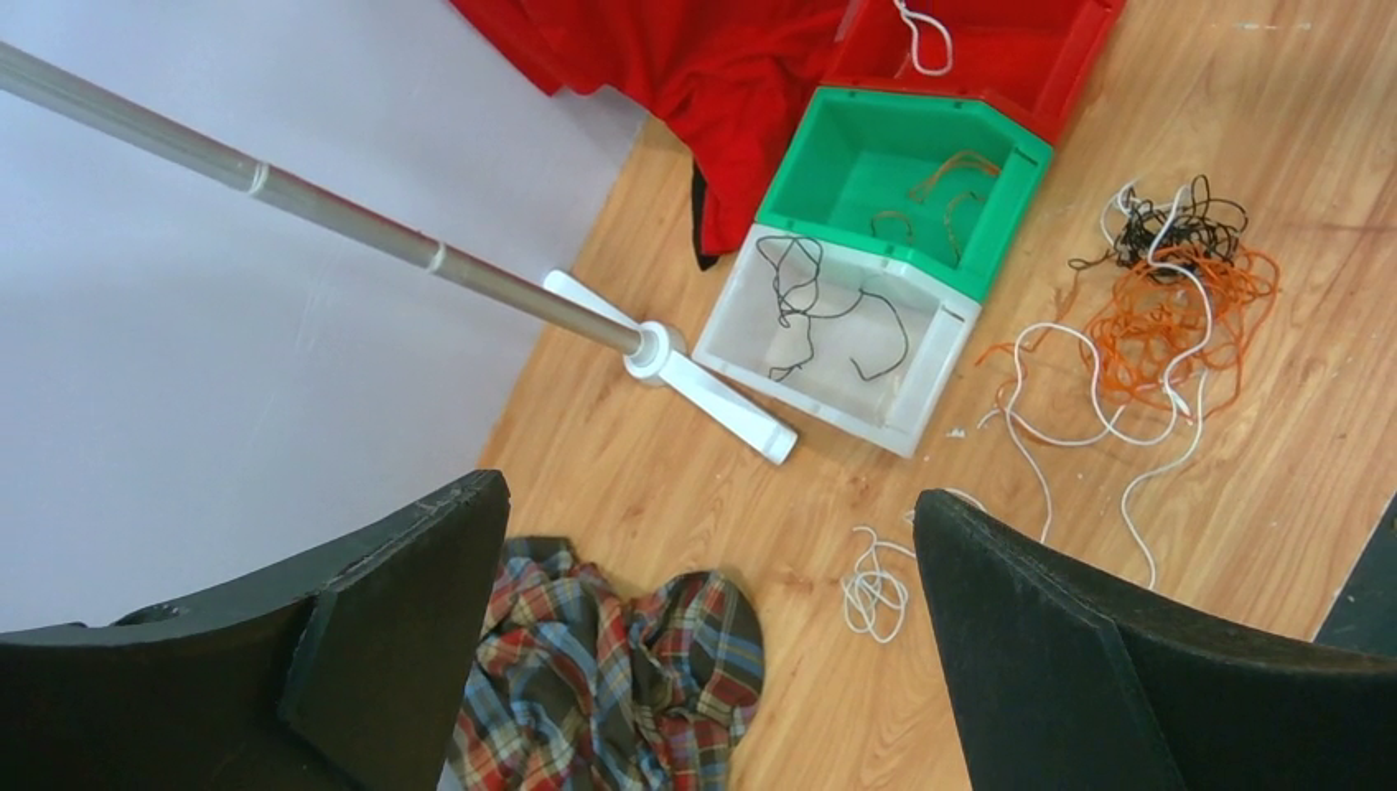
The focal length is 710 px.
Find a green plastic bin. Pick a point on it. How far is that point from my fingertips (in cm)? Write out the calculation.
Where the fingertips would meet: pixel (707, 491), depth ~ 14.9 cm
Green plastic bin: pixel (850, 198), depth ~ 61.3 cm
Ahead = object depth - fingertip depth = 61.3 - 14.9 = 46.4 cm
Right of the fingertips ~ 12.1 cm
Down from the fingertips ~ -19.5 cm
Total distance = sqrt(ahead**2 + right**2 + down**2) = sqrt(46.4**2 + 12.1**2 + (-19.5)**2) = 51.8 cm
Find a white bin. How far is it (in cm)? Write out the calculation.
Position in the image: (923, 304)
Edges: (729, 281), (946, 380)
Size in the image = sqrt((946 - 729)**2 + (380 - 281)**2) = 239 px
Real size ~ 18.4 cm
Distance from the camera = focal length * real size / size in the image = 710 * 18.4 / 239 = 54.7 cm
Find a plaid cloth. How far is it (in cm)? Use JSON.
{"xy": [613, 688], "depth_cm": 54.4}
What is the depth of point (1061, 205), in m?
0.51
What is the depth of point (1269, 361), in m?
0.42
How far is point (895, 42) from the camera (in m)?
0.58
